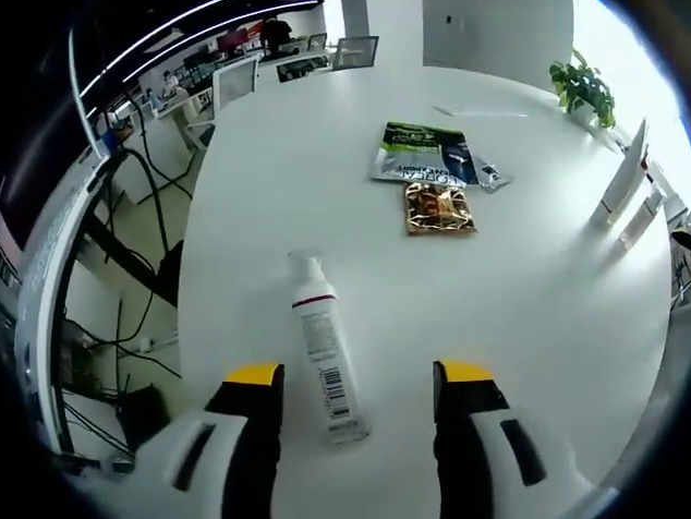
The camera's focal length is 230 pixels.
Question: is the spot at pixel [483, 240] more distant from the lens than the white table located at [541, 325]
(yes/no)
Answer: Yes.

Question: Which object, the spot at pixel [385, 134] or the spot at pixel [425, 338], has more distance to the camera?
Answer: The spot at pixel [385, 134].

Question: Distance of the spot at pixel [172, 365] from the lens?
Answer: 0.925 metres.

Question: Estimate how far from the lens the spot at pixel [275, 158] is.
Answer: 0.281 metres.

Question: How far is the white table located at [541, 325] away from the spot at pixel [425, 338]?
Answer: 0.100 metres.

Question: How far away does the spot at pixel [445, 213] sit from the point where this was shot?
Answer: 0.191 metres.

Question: Let me check the distance from the spot at pixel [385, 134] to the spot at pixel [172, 365].
Answer: 1.446 metres.

